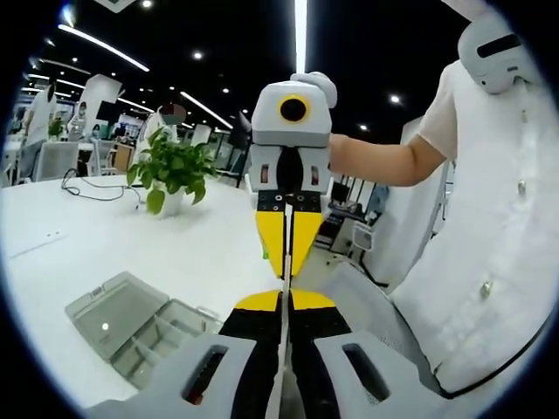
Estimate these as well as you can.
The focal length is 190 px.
- Can you tell if the spot at column 183, row 173 is closer to the camera than the spot at column 332, row 73? (yes/no)
= Yes.
- I want to know how far the spot at column 403, row 299 is from the camera. (in centimeters)
= 17.9
- I'd like the distance from the camera to the spot at column 132, row 266. (in centimeters)
= 28.4
- Which one is farther, camera-wise: the spot at column 320, row 137 or the spot at column 241, row 247?
= spot at column 241, row 247
